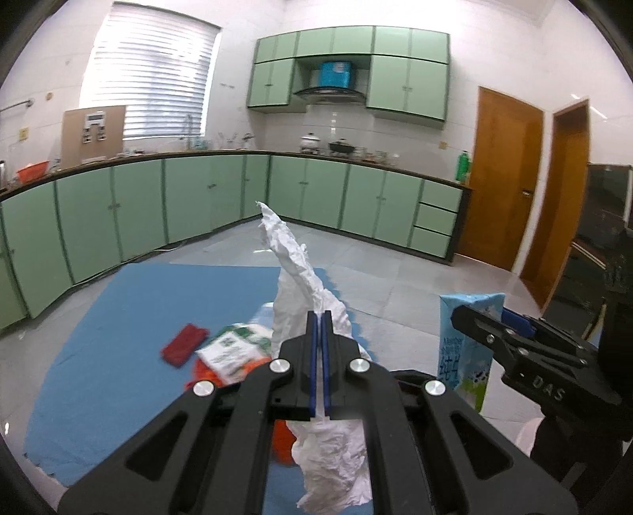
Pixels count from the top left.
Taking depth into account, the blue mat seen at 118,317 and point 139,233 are 142 cm apart.
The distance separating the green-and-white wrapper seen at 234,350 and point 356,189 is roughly 223 cm.
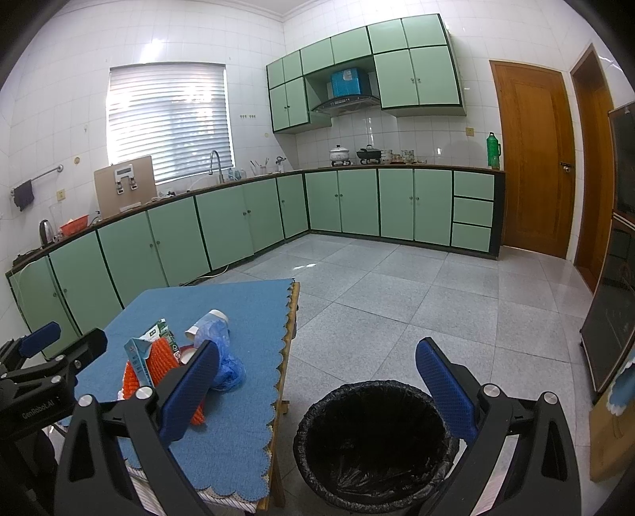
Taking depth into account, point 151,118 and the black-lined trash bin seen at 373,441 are 286 cm apart.
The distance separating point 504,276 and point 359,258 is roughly 126 cm.
